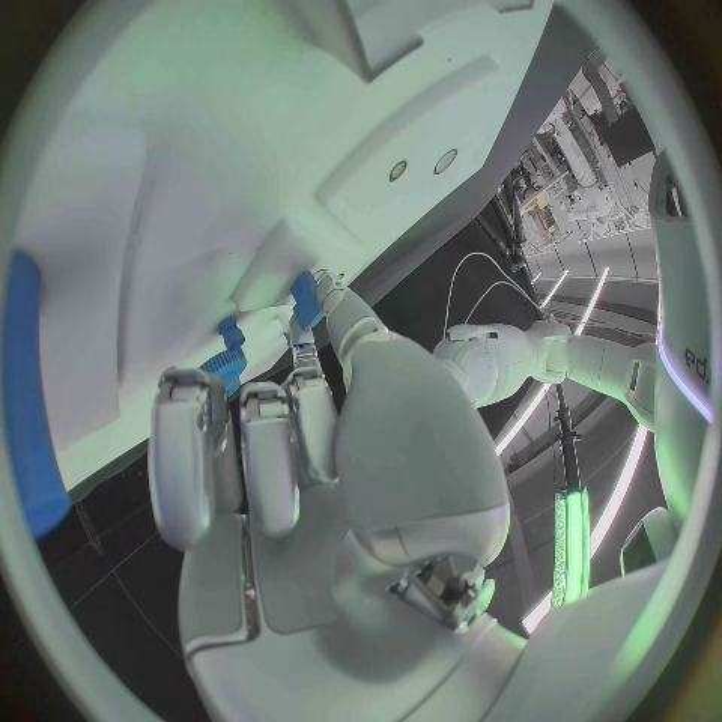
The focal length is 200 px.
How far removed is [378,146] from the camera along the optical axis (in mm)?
72

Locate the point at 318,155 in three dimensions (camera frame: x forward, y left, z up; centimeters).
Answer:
(6.5, 1.4, 6.6)

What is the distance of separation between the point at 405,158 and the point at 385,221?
6.3cm

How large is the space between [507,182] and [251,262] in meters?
0.759

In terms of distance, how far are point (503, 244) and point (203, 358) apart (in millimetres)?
800

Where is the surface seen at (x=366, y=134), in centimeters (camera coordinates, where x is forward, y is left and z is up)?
(6.8, -0.5, 8.0)

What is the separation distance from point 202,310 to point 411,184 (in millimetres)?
144

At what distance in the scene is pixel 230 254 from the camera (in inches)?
3.00

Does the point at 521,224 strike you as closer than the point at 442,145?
No

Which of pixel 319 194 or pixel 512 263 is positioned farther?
pixel 512 263

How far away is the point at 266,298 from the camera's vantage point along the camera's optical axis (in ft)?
0.395

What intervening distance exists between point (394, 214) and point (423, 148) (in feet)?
0.203

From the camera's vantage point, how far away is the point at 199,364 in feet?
0.421

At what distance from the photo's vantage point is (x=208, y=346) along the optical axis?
120 millimetres

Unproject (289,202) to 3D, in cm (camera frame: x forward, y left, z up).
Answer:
(7.7, 2.9, 5.7)

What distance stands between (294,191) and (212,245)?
0.126 ft

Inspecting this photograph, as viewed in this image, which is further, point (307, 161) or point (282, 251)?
point (282, 251)

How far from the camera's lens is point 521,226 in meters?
0.469

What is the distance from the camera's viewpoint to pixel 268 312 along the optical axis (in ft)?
0.505

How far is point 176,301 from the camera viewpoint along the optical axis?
6.8 centimetres

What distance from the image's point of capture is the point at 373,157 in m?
0.075

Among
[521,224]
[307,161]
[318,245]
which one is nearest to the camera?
[307,161]

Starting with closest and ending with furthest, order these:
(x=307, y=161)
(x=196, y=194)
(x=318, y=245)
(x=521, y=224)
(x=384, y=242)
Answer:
(x=196, y=194) → (x=307, y=161) → (x=318, y=245) → (x=384, y=242) → (x=521, y=224)
